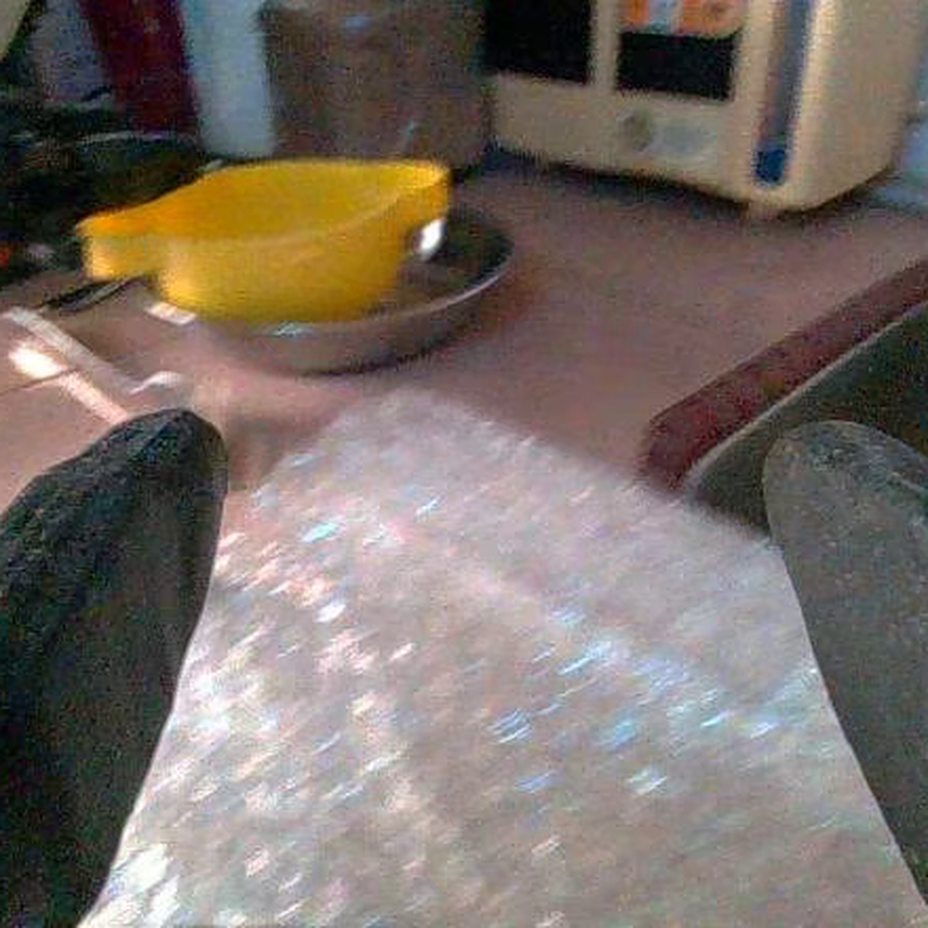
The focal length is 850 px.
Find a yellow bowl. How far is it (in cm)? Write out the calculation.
Pixel: (281, 252)
Endpoints: (83, 241), (406, 241)
Span in the image = 406 − 83 = 323 px
Actual span ≈ 12.2 cm
Depth = focal length × actual span ÷ span in the image = 850 × 12.2 ÷ 323 = 32.1 cm
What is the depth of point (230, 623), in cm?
19.3
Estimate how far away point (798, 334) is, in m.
0.358
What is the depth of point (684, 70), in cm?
43.6
